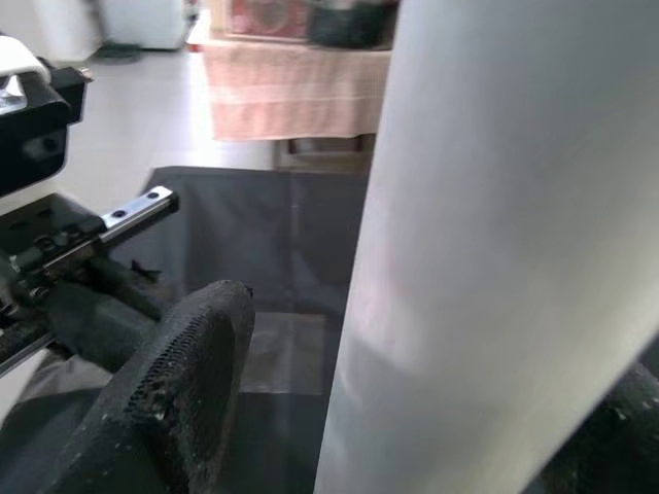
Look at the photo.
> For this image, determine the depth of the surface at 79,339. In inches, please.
I'd say 5.3 inches.
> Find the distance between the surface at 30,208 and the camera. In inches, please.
5.9 inches from the camera.
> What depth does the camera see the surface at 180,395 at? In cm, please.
Roughly 6.1 centimetres from the viewpoint.
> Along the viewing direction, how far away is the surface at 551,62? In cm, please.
It's roughly 3.0 centimetres from the lens.
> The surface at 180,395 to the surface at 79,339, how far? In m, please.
They're about 0.095 metres apart.
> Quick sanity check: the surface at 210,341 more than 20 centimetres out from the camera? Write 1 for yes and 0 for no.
0
